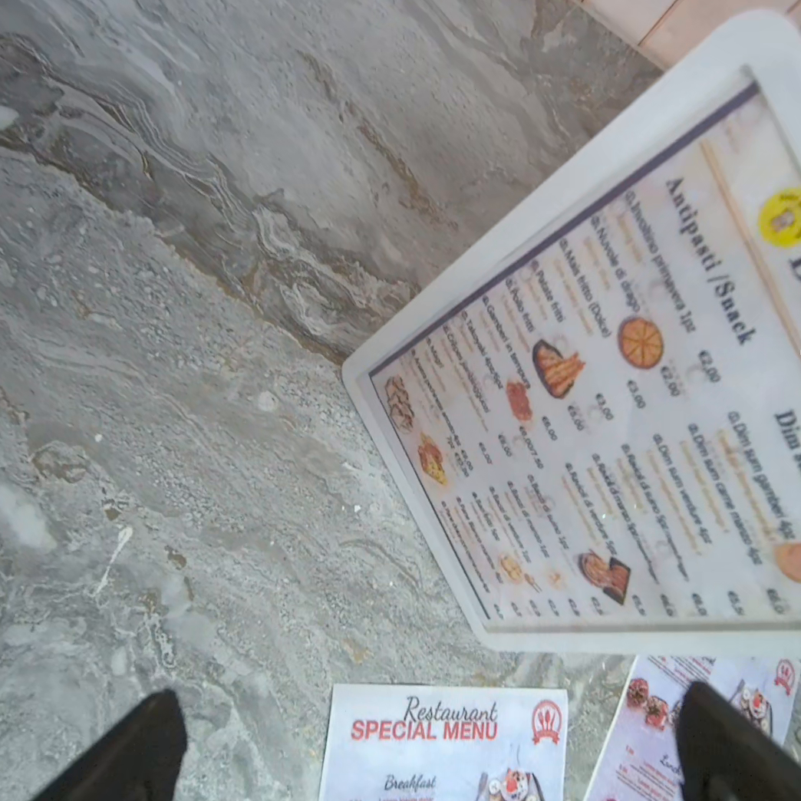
Find the gripper displacement, left-right and up-down in the camera view, that aligns it with the DIM SUM INN menu at pixel 660,390. Report lengths in cm. -> Right by 8 cm, up by 2 cm.
Camera-to-DIM SUM INN menu at pixel 660,390 range? Report lengths in cm. -> 17 cm.
